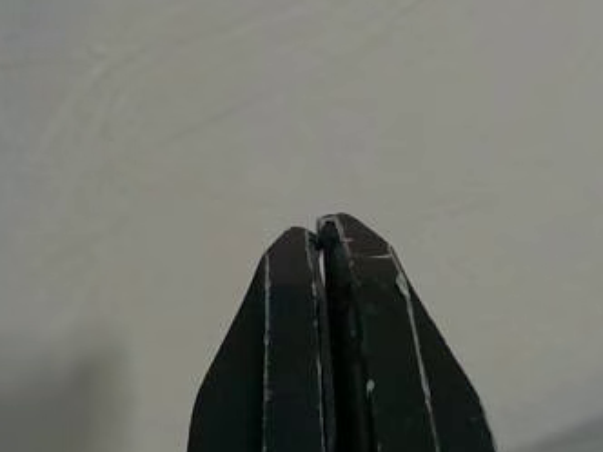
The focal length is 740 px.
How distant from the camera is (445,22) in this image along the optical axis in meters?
0.34

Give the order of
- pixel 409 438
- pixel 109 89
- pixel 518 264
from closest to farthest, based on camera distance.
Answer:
1. pixel 409 438
2. pixel 518 264
3. pixel 109 89

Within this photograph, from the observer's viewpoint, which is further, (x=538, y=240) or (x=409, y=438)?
(x=538, y=240)

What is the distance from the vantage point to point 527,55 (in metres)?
0.33

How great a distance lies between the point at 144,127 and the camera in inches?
13.37

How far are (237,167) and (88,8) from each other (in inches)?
4.74

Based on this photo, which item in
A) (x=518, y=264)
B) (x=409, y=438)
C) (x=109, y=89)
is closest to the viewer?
(x=409, y=438)

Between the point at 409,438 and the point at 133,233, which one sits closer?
the point at 409,438

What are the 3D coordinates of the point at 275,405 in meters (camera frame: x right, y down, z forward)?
(-0.003, 0.017, 0.072)

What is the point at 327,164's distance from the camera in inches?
12.80

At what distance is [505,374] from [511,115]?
11.0cm

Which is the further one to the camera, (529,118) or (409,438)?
(529,118)

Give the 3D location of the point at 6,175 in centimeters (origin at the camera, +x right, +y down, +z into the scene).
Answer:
(-14.0, -2.4, 34.3)

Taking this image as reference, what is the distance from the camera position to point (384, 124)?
12.88 inches

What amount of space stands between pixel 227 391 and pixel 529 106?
0.28 m

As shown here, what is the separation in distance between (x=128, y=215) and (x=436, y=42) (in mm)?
160

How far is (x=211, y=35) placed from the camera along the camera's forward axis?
1.141 feet

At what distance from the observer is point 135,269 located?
0.32 meters

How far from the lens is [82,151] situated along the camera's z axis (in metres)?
0.34

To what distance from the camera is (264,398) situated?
0.241ft

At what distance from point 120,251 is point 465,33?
18.3cm

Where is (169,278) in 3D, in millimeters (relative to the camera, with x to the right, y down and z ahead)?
(-57, 23, 319)

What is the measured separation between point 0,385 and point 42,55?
6.28 inches
